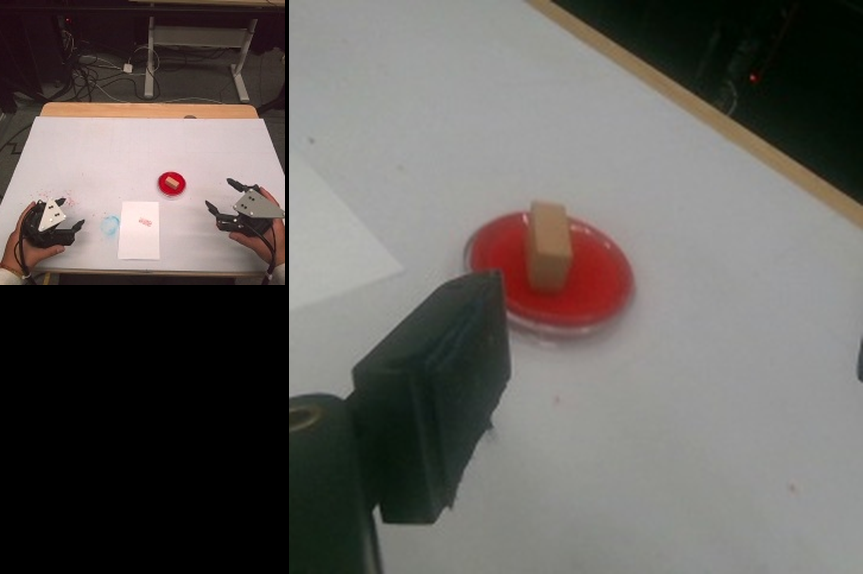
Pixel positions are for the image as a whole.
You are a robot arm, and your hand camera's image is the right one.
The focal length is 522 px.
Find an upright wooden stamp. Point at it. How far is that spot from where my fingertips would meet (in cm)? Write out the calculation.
Where the fingertips would meet: at (686, 316), depth: about 11.2 cm
Upright wooden stamp: at (548, 247), depth: about 21.2 cm
Forward = object depth - fingertip depth = 21.2 - 11.2 = 10.0 cm
Right of the fingertips: about -4.8 cm
Down from the fingertips: about -2.2 cm
Straight-line distance = sqrt(forward^2 + right^2 + down^2) = sqrt(10.0^2 + (-4.8)^2 + (-2.2)^2) = 11.3 cm
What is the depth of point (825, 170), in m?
1.740
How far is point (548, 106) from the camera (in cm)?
39.2
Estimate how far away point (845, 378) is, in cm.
27.4
